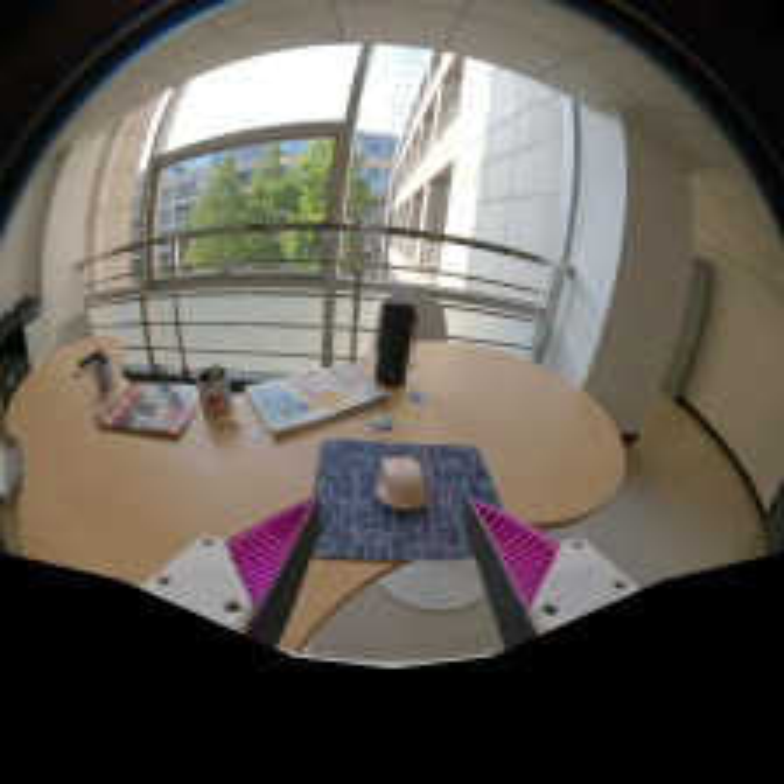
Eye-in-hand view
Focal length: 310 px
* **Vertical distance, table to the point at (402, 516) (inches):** 0.0
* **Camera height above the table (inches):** 14.5
